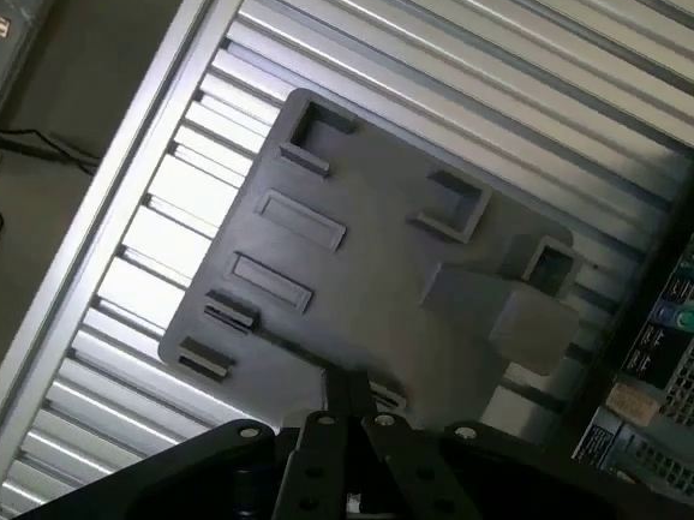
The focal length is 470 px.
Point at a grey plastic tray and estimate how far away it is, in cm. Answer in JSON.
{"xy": [346, 228], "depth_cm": 30.9}
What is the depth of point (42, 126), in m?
1.162
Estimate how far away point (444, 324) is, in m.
0.317
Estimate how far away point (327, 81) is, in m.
0.324
